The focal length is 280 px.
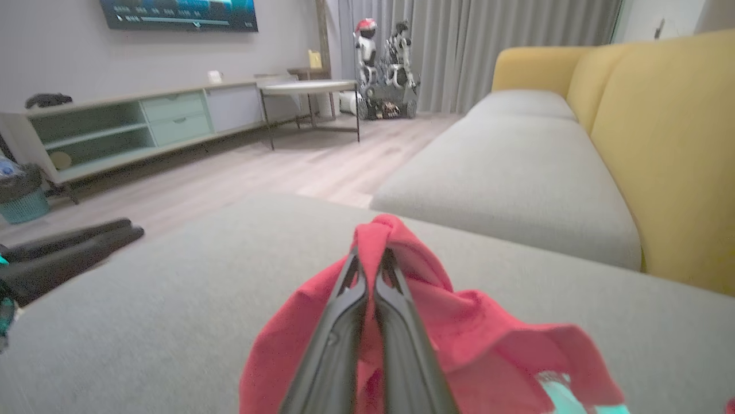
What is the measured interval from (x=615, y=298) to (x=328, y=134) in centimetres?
268.3

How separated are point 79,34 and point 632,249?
2.735 m

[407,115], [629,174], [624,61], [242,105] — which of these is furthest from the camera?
[407,115]

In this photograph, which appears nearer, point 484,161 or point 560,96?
point 484,161

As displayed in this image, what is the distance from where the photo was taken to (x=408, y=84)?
319.4 centimetres

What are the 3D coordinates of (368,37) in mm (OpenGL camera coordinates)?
(8, 2313, -3357)

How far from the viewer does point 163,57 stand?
2006 millimetres

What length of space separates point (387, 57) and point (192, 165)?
2453 millimetres

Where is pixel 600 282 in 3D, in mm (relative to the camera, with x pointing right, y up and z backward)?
(281, -63, -333)

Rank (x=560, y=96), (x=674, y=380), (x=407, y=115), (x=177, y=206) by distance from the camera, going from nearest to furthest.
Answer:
(x=674, y=380) → (x=177, y=206) → (x=560, y=96) → (x=407, y=115)

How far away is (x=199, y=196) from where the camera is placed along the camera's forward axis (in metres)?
1.561

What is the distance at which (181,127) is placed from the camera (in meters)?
1.960

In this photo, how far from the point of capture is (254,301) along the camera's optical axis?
328 millimetres

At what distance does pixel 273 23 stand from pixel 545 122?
2800 millimetres

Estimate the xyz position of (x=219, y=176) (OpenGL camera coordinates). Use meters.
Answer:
(-0.965, 0.345, -1.827)

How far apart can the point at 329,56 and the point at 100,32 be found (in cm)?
213.5

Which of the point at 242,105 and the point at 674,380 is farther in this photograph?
the point at 242,105

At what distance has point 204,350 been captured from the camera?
27.9 cm

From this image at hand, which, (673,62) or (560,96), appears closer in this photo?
(673,62)

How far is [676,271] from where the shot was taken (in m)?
0.446

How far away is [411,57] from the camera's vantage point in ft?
11.322

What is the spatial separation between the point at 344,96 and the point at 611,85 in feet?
9.779

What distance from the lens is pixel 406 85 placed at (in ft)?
10.517
